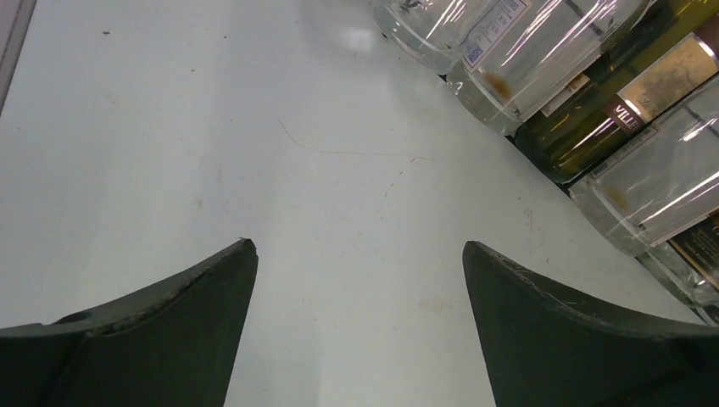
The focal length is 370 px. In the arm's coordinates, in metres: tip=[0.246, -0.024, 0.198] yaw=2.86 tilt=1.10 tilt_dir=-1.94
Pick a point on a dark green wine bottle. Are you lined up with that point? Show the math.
Dark green wine bottle: at (660, 63)
Going straight down, the gripper lands at: (322, 266)
Error right in the image: about 0.250 m
Error up in the image: about 0.153 m
Image right, in the arm's axes = (cos(yaw), sin(yaw)) = (cos(2.86), sin(2.86)) = (-0.961, 0.278)
Image up, in the arm's axes = (-sin(yaw), cos(yaw)) = (-0.278, -0.961)
Move = error right * image right + error up * image up = 0.250 * (-0.961, 0.278) + 0.153 * (-0.278, -0.961) = (-0.283, -0.078) m
Goal = tip + move = (0.246, -0.024) + (-0.283, -0.078) = (-0.037, -0.102) m
Distance to move = sqrt((-0.283)^2 + (-0.078)^2) = 0.294 m
Lined up (within 0.02 m)? 0.294 >= 0.02, so no
